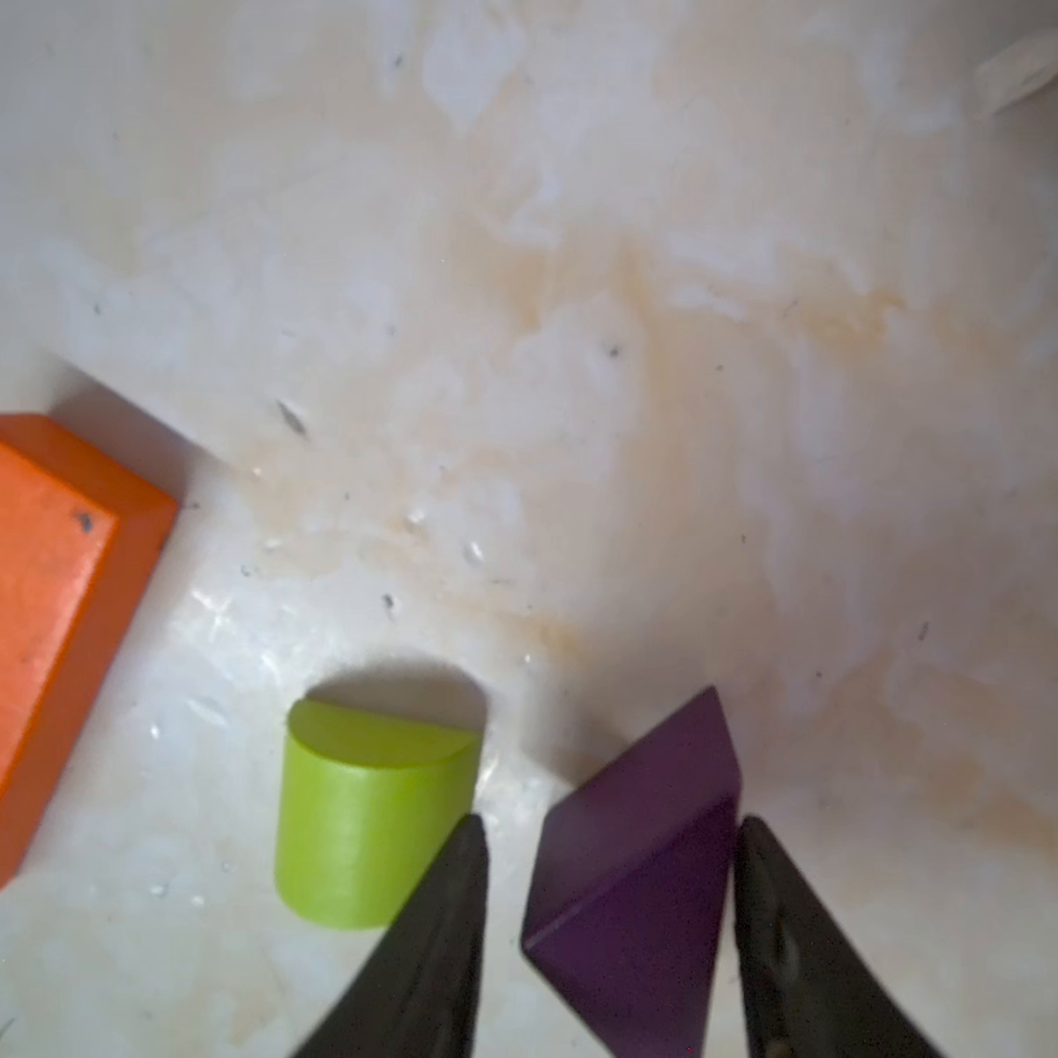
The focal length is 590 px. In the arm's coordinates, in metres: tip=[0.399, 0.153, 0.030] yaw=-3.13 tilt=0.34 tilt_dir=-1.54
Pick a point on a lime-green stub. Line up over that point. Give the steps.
Lime-green stub: at (377, 777)
Going straight down, the gripper lands at: (597, 862)
Offset right in the image ≈ -0.037 m
Offset up in the image ≈ 0.009 m
Image right, in the arm's axes = (cos(yaw), sin(yaw)) = (cos(-3.13), sin(-3.13)) = (-1.000, -0.012)
Image up, in the arm's axes = (-sin(yaw), cos(yaw)) = (0.012, -1.000)
Move = offset right * image right + offset up * image up = -0.037 * (-1.000, -0.012) + 0.009 * (0.012, -1.000) = (0.037, -0.009) m
Target = tip + move = (0.399, 0.153) + (0.037, -0.009) = (0.436, 0.144) m
Distance to move = sqrt(0.037^2 + (-0.009)^2) = 0.038 m
Lined up to begin with (within 0.02 m)? 0.038 >= 0.02, so no
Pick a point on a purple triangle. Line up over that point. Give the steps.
Purple triangle: at (636, 839)
Going straight down, the gripper lands at: (597, 862)
Offset right in the image ≈ 0.006 m
Offset up in the image ≈ 0.006 m
Image right, in the arm's axes = (cos(yaw), sin(yaw)) = (cos(-3.13), sin(-3.13)) = (-1.000, -0.012)
Image up, in the arm's axes = (-sin(yaw), cos(yaw)) = (0.012, -1.000)
Move = offset right * image right + offset up * image up = 0.006 * (-1.000, -0.012) + 0.006 * (0.012, -1.000) = (-0.006, -0.006) m
Target = tip + move = (0.399, 0.153) + (-0.006, -0.006) = (0.393, 0.147) m
Distance to move = sqrt((-0.006)^2 + (-0.006)^2) = 0.008 m
Lined up to begin with (within 0.02 m)? 0.008 < 0.02, so yes
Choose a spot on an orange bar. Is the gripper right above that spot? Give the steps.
Orange bar: at (42, 531)
Going straight down, the gripper lands at: (597, 862)
Offset right in the image ≈ -0.092 m
Offset up in the image ≈ 0.048 m
Image right, in the arm's axes = (cos(yaw), sin(yaw)) = (cos(-3.13), sin(-3.13)) = (-1.000, -0.012)
Image up, in the arm's axes = (-sin(yaw), cos(yaw)) = (0.012, -1.000)
Move = offset right * image right + offset up * image up = -0.092 * (-1.000, -0.012) + 0.048 * (0.012, -1.000) = (0.093, -0.047) m
Target = tip + move = (0.399, 0.153) + (0.093, -0.047) = (0.492, 0.106) m
Distance to move = sqrt(0.093^2 + (-0.047)^2) = 0.104 m
Lined up (within 0.02 m)? 0.104 >= 0.02, so no
